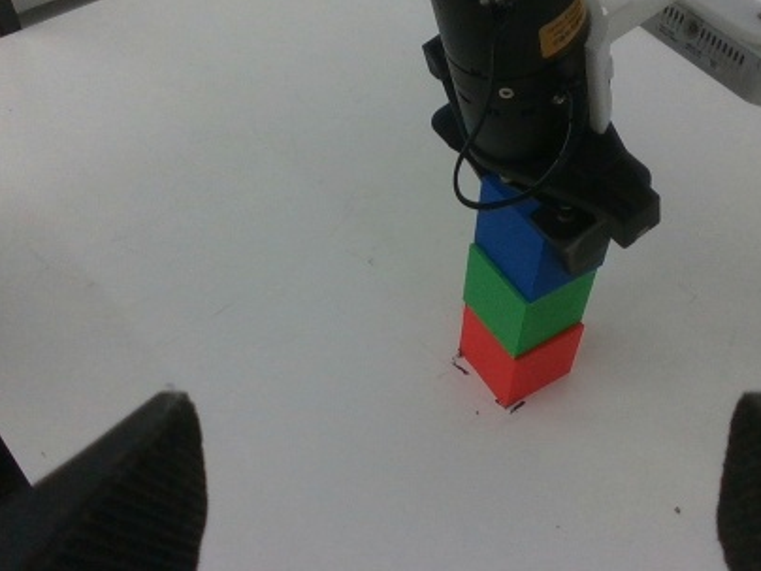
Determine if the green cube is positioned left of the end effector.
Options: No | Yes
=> No
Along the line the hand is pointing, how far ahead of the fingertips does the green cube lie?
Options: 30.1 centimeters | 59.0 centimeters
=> 30.1 centimeters
